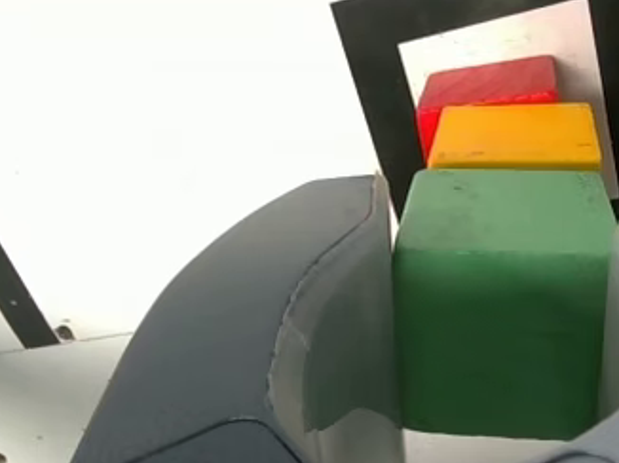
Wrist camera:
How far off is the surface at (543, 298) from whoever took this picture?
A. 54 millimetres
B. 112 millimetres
B.
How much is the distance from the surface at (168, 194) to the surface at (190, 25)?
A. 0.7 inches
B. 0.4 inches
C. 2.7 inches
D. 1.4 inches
C.
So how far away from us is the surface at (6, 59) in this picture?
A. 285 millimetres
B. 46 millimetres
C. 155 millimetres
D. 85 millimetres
A.
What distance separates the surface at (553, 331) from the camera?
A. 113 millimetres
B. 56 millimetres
A.
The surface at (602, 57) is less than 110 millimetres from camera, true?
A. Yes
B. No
B.
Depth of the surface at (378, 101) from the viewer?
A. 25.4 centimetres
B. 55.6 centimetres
A.
